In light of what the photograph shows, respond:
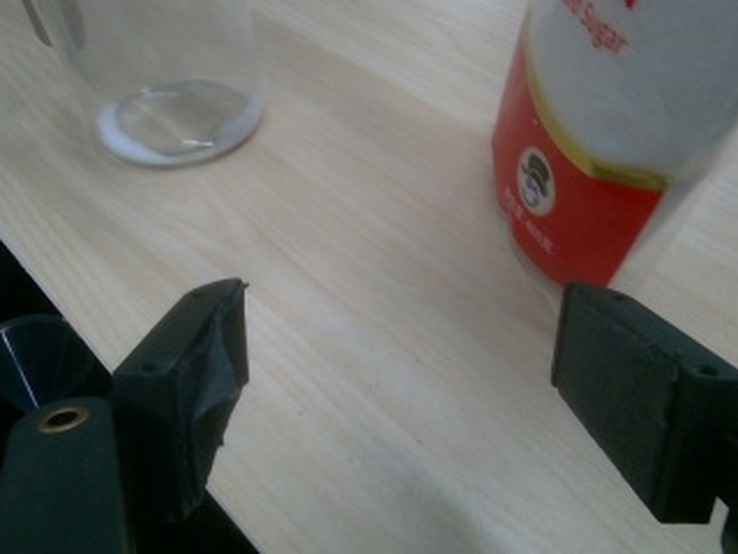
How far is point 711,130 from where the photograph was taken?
11.7 cm

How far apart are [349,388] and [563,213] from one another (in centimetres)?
8.8

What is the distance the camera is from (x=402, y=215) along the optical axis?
0.212 metres

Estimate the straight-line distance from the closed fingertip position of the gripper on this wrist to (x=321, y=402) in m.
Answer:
0.063

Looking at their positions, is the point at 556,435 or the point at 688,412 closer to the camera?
the point at 688,412

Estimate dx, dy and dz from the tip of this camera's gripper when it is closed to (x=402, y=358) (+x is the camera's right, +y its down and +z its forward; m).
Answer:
(0.006, 0.022, 0.060)

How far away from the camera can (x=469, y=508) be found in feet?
0.474

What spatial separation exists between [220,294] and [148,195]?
148mm

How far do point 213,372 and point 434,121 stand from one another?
8.08 inches

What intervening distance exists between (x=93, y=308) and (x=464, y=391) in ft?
0.443

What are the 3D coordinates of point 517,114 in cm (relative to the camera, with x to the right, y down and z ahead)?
(5.0, -5.5, 17.0)

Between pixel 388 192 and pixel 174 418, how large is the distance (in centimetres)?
16.9

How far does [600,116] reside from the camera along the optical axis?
13.3 centimetres

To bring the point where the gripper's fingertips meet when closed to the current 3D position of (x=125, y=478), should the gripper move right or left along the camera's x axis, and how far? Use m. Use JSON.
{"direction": "left", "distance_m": 0.034}

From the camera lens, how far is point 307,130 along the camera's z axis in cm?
24.4

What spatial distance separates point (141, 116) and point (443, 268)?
13.8 centimetres

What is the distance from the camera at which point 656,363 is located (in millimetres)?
73

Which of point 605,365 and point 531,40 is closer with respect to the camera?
point 605,365

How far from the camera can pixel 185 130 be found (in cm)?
21.2

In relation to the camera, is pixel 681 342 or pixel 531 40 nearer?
pixel 681 342

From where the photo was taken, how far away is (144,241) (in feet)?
0.652

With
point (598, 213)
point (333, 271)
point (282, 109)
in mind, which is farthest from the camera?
point (282, 109)

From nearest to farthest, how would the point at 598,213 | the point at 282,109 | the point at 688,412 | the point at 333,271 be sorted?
the point at 688,412 < the point at 598,213 < the point at 333,271 < the point at 282,109

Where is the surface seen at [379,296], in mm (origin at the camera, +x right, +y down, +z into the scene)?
(4, 7, 187)

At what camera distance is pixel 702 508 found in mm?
71

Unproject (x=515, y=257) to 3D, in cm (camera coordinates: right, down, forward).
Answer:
(5.8, -0.8, 20.2)

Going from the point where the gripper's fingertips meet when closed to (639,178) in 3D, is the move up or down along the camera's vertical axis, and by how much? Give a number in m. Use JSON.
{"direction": "up", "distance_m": 0.032}
